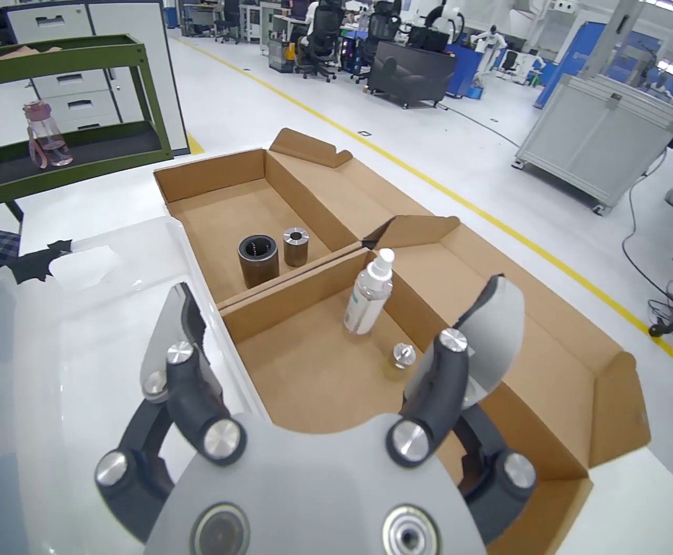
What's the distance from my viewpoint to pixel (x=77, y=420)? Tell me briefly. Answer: About 249 mm from the camera.
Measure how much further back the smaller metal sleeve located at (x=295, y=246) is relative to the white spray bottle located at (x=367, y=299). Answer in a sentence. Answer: I'd say 98 mm.
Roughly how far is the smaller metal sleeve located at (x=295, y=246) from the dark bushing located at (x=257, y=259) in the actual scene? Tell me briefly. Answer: About 72 mm apart.
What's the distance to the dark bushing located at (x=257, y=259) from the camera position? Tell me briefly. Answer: 317 mm.
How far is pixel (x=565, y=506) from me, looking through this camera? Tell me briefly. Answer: Somewhere near 183 mm.
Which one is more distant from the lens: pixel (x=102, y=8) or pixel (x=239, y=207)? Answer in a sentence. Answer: It's pixel (x=102, y=8).
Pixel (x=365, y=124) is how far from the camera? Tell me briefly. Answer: Approximately 2634 mm.
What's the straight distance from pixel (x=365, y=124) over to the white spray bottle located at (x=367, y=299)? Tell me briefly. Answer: Around 2851 mm, point to point.
